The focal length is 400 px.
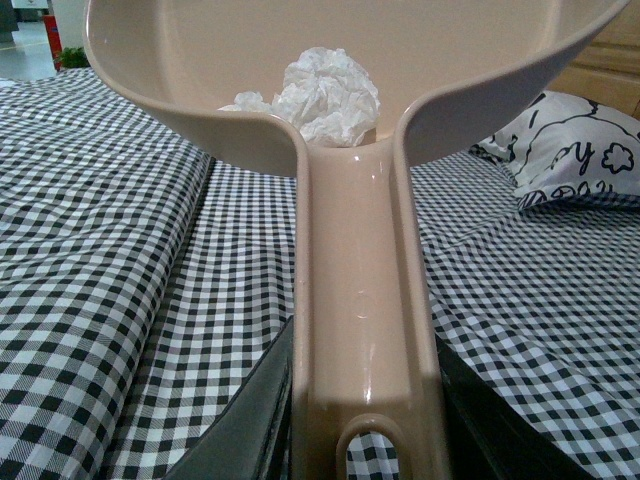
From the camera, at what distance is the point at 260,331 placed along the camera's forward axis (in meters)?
0.438

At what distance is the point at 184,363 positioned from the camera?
15.49 inches

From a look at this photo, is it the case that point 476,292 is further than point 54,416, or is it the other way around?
point 476,292

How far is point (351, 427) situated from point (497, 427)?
26 mm

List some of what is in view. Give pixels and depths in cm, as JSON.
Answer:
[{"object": "pinkish-beige dustpan", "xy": [360, 249], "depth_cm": 10.2}, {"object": "trash", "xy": [326, 94], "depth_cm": 15.6}]

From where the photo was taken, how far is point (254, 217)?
2.257 feet

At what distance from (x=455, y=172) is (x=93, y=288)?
864mm

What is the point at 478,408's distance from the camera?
0.069 metres

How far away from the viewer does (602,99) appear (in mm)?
1026

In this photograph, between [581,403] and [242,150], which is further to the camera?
[581,403]

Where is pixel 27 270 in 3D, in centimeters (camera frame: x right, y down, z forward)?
(-27.7, 2.4, 37.5)

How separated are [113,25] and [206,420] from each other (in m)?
0.300

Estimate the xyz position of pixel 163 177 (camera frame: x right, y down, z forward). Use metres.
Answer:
(-0.240, -0.105, 0.612)

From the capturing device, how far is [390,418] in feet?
0.256

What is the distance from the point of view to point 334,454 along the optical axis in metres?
0.076

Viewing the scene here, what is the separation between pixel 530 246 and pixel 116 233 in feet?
2.115

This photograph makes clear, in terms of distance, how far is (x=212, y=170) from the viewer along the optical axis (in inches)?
33.87

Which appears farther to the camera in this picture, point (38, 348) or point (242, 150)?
point (38, 348)
